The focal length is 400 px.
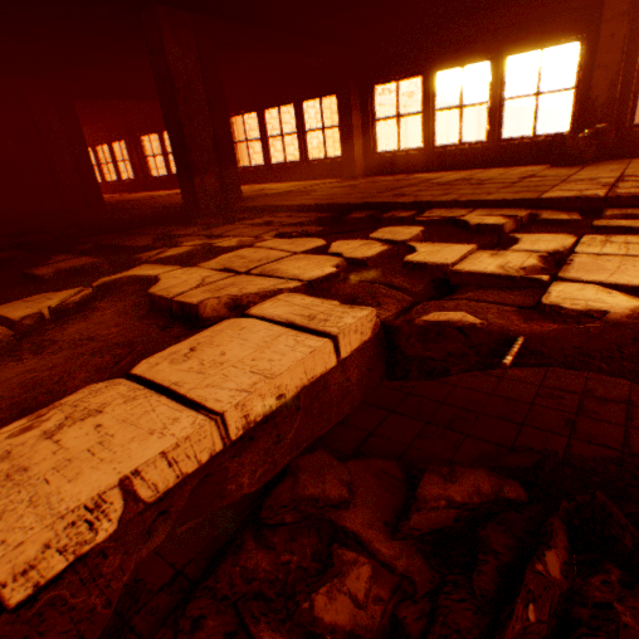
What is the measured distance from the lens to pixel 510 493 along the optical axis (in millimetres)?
3282

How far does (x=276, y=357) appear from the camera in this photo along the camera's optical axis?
4.55ft

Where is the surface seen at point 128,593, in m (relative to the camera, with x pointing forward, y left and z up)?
(3.76, 1.80, -2.60)

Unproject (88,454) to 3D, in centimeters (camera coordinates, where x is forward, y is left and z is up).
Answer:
(99, 57, -34)

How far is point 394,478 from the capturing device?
4.01 m

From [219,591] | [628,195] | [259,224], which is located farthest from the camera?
[259,224]

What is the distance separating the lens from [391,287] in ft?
7.48

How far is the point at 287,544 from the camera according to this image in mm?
3244

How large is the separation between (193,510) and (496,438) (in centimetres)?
494

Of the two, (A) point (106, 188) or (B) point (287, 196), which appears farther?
(A) point (106, 188)

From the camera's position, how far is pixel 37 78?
8.58m

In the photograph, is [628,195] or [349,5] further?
[349,5]

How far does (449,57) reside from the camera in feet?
26.7

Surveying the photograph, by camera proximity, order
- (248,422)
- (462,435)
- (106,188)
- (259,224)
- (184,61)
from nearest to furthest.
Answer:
1. (248,422)
2. (259,224)
3. (462,435)
4. (184,61)
5. (106,188)

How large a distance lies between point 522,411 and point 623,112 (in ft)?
17.9

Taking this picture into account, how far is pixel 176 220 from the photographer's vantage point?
6.44 m

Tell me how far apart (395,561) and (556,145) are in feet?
22.8

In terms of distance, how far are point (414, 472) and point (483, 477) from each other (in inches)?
48.7

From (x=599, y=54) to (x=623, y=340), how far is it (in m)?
7.41

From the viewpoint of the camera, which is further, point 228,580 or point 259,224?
point 259,224

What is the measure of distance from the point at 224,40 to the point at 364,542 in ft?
23.6

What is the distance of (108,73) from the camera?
881 cm

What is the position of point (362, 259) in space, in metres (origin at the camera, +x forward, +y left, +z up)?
(2.69, -0.29, 0.39)
